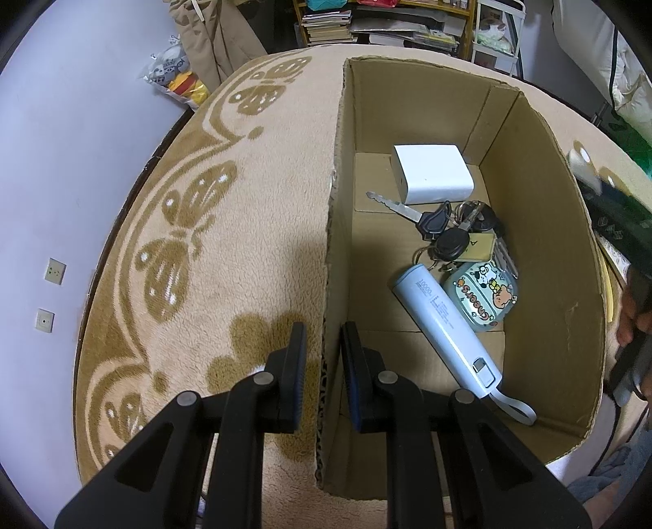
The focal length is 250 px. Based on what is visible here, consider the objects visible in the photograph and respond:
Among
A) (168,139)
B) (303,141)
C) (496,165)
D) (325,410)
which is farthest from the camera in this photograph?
(168,139)

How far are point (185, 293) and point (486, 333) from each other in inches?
10.65

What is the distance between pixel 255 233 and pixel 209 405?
175 millimetres

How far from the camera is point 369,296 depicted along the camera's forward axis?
186 mm

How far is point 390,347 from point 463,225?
11.2 centimetres

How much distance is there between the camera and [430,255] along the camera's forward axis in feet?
0.617

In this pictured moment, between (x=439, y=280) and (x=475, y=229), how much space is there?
2.04 inches

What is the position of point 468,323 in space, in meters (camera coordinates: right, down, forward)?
(0.102, 0.041, 0.153)

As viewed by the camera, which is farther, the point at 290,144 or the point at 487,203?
the point at 290,144

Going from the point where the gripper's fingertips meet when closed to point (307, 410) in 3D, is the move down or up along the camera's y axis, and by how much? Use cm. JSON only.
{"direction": "down", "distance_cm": 7.3}

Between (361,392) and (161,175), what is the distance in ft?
1.231

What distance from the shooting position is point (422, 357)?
16.6 centimetres

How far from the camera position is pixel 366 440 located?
0.502 feet

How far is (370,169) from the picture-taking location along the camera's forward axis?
0.718 feet

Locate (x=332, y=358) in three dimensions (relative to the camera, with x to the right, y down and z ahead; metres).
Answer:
(0.004, 0.037, 0.097)

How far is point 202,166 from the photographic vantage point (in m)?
0.278

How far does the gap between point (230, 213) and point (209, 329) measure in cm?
11.4

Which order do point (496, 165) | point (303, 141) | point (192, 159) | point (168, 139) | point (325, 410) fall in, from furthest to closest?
point (168, 139), point (192, 159), point (303, 141), point (496, 165), point (325, 410)

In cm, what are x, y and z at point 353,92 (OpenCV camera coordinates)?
(2.3, -12.7, 15.1)

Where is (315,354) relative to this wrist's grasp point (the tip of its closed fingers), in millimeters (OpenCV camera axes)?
(-5, 30, 46)

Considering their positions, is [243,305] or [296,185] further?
[296,185]

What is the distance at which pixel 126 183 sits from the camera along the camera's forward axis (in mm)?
780

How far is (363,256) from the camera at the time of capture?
0.196 m

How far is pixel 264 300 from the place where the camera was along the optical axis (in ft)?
0.657

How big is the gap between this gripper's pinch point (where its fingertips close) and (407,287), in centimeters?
7.0

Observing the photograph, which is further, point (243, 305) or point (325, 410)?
point (243, 305)

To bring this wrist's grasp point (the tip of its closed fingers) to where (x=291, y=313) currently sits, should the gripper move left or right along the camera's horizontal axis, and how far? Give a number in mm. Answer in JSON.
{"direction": "left", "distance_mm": 24}
